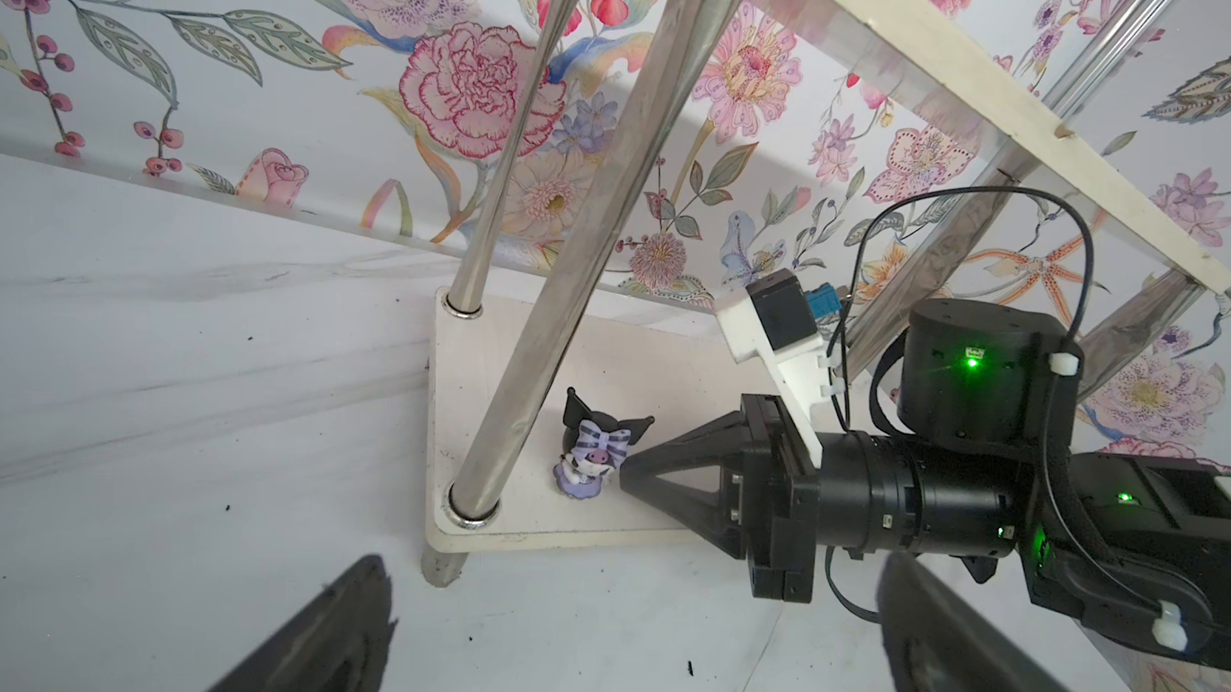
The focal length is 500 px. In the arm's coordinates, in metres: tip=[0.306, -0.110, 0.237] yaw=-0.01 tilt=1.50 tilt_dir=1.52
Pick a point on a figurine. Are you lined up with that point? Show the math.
Figurine: pixel (601, 436)
Going straight down, the gripper lands: below the image
Error right in the image ≈ 0.037 m
Error up in the image ≈ 0.147 m
Image right, in the arm's axes = (cos(yaw), sin(yaw)) = (cos(-0.01), sin(-0.01)) = (1.000, -0.010)
Image up, in the arm's axes = (-sin(yaw), cos(yaw)) = (0.010, 1.000)
Move = error right × image right + error up × image up = 0.037 × (1.000, -0.010) + 0.147 × (0.010, 1.000) = (0.038, 0.147) m
New position = tip + move = (0.306, -0.110) + (0.038, 0.147) = (0.344, 0.037) m
Distance to move = √(0.038² + 0.147²) = 0.152 m
Lined up (within 0.02 m)? 0.152 ≥ 0.02, so no
